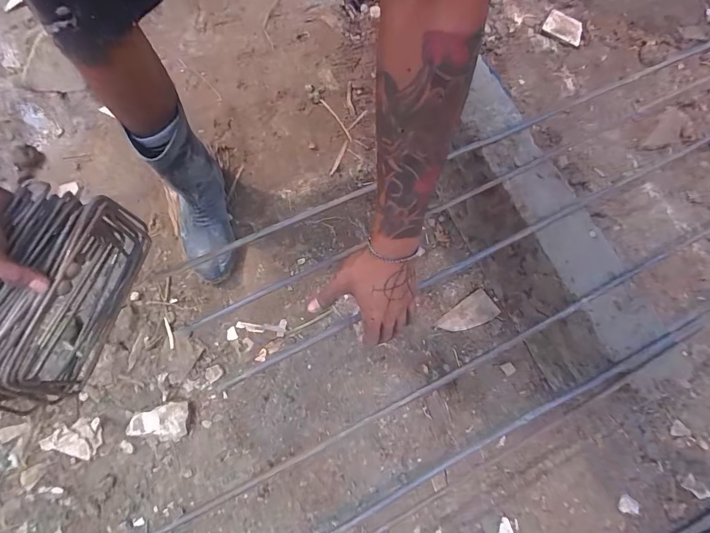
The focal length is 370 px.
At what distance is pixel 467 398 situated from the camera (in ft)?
2.282

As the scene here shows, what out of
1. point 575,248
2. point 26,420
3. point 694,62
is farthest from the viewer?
point 694,62

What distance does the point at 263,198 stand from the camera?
0.776 meters

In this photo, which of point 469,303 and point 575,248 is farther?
point 469,303

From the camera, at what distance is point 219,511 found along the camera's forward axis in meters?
0.620

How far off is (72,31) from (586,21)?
114.2 cm

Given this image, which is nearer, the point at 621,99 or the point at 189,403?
the point at 189,403

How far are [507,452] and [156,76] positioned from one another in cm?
83.1

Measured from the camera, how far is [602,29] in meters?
0.963

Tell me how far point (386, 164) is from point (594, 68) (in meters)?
0.932

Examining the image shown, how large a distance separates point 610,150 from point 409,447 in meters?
0.803

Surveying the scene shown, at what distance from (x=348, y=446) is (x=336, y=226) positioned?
41.4 cm

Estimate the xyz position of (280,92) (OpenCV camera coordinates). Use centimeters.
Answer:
(-17.1, -40.1, 84.8)

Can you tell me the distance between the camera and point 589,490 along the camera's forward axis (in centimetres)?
66.7

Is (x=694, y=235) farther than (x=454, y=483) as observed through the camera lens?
Yes

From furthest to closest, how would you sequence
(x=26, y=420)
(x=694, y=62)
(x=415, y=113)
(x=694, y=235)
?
1. (x=694, y=62)
2. (x=694, y=235)
3. (x=26, y=420)
4. (x=415, y=113)

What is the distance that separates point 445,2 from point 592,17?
1.075 meters

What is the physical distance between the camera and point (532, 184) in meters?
0.582

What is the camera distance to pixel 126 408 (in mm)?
654

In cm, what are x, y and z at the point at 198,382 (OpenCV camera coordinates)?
(-28.9, 21.4, 68.2)

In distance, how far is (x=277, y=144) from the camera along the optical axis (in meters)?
0.814

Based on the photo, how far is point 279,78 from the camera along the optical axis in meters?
0.855

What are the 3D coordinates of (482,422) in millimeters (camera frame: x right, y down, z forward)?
(237, 290, 688)
